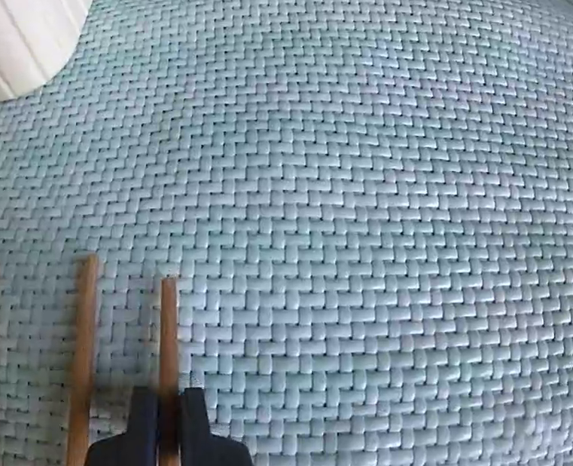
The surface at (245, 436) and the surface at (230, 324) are 3.3 cm apart.
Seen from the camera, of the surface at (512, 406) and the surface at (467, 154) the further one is the surface at (467, 154).
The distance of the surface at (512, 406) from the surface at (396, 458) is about 4.2 cm.
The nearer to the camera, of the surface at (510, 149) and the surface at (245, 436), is the surface at (245, 436).
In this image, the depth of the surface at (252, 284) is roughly 13.8 cm.
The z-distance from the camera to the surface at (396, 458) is 11.9 cm.
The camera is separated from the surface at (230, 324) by 13.2 cm.
